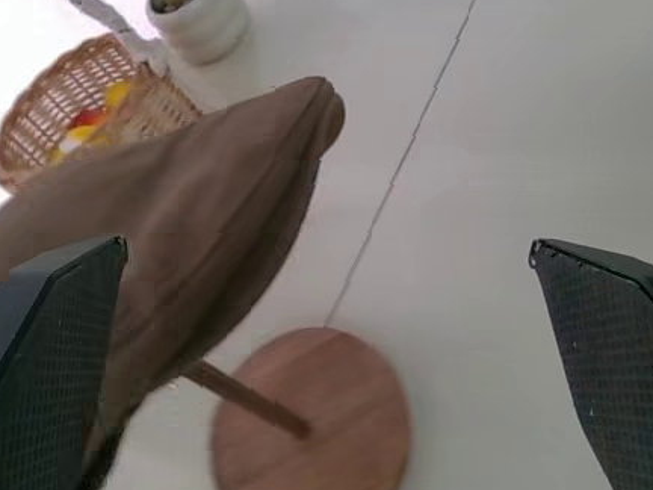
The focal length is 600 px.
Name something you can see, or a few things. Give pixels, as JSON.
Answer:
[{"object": "cap", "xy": [171, 210]}]

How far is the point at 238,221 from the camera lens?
139 mm

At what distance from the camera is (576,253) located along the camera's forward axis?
0.312 feet

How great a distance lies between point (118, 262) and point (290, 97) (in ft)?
0.25

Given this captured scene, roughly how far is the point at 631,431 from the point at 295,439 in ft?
1.07

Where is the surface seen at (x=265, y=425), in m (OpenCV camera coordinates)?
(-0.041, 0.120, 0.400)

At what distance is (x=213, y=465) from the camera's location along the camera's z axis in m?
0.40

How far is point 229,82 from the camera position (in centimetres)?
62.1

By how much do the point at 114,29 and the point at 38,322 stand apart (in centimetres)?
47.0

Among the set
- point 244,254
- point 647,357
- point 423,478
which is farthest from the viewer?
point 423,478

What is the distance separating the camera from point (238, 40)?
0.64 meters

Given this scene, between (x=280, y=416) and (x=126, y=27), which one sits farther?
(x=126, y=27)

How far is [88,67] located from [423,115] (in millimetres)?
343

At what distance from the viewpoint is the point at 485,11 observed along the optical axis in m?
0.52

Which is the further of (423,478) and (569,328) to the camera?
(423,478)

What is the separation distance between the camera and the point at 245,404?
325mm

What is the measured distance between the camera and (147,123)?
1.722 feet

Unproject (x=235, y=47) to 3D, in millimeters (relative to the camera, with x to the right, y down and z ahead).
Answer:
(-102, -218, 643)
